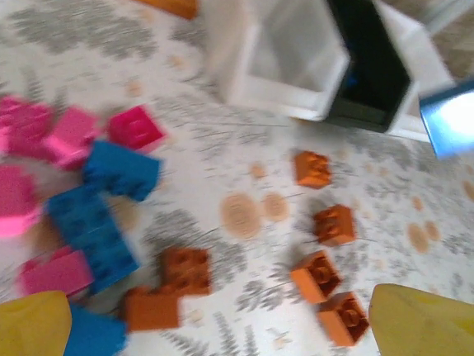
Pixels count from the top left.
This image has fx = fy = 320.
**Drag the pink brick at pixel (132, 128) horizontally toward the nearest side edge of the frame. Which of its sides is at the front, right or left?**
left

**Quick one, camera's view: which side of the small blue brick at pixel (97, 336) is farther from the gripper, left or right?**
left

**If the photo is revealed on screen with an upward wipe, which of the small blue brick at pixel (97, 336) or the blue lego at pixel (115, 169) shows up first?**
the small blue brick

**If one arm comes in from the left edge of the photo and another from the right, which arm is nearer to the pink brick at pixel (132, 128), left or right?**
left

